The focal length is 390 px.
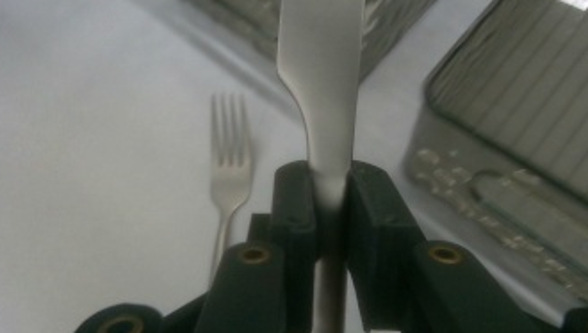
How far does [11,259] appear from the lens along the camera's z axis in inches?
8.62

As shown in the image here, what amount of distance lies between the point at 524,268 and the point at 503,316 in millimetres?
158

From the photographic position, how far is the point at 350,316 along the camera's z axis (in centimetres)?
18.7

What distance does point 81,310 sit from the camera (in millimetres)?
204

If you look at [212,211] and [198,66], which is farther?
[198,66]

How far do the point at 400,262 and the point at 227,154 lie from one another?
0.17m

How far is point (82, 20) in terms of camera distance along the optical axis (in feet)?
0.90

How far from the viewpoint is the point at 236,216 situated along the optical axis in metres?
0.21

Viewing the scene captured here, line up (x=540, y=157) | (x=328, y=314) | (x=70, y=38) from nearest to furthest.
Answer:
(x=328, y=314)
(x=540, y=157)
(x=70, y=38)

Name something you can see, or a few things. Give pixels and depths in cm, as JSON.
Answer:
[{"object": "knife", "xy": [321, 50], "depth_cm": 9.5}]

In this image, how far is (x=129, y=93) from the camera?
0.25 metres

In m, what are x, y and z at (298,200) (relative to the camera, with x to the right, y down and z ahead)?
(0.001, 0.007, 0.084)

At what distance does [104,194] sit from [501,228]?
0.697ft

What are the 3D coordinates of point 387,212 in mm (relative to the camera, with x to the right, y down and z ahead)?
(18, 9, 77)

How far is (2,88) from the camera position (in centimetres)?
26.3

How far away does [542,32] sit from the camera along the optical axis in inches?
8.85

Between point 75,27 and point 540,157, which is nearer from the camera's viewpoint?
point 540,157

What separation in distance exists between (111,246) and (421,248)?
0.19 m
